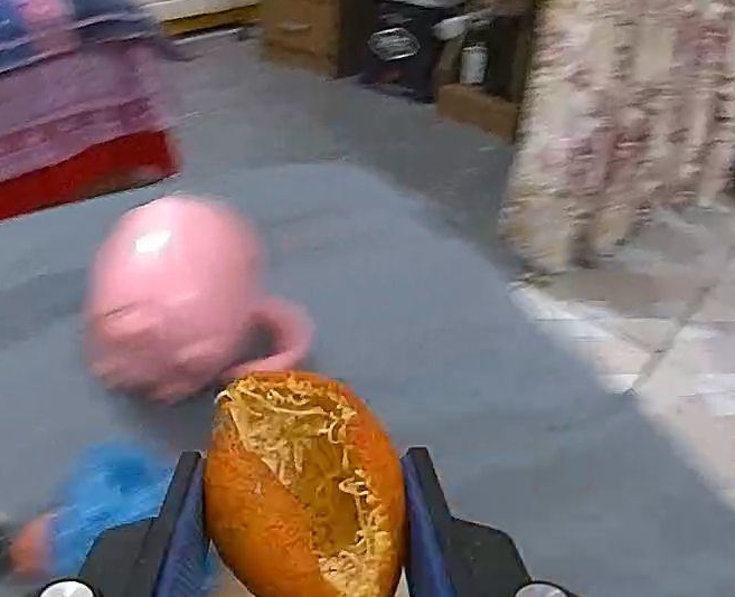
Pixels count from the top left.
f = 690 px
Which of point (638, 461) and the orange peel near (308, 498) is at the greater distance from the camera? Point (638, 461) is deeper.
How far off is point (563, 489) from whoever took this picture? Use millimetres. Roughly 284 mm from the viewpoint.
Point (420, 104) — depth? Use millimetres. Around 2164 mm.
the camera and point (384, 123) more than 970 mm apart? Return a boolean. true
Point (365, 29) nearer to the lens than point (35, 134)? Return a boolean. false
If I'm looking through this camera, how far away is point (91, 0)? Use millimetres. Roughly 1099 mm.
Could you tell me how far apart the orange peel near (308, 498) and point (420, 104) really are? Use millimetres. 2170 mm or so.
